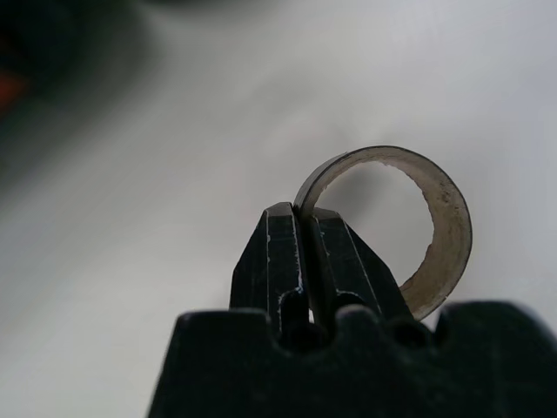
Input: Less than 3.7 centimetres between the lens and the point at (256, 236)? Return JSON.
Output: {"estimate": false}
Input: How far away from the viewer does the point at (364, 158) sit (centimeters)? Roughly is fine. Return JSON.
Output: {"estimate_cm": 13}
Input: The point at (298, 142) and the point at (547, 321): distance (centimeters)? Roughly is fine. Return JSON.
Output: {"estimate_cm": 11}
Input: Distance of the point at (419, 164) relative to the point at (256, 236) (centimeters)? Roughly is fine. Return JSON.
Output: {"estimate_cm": 7}
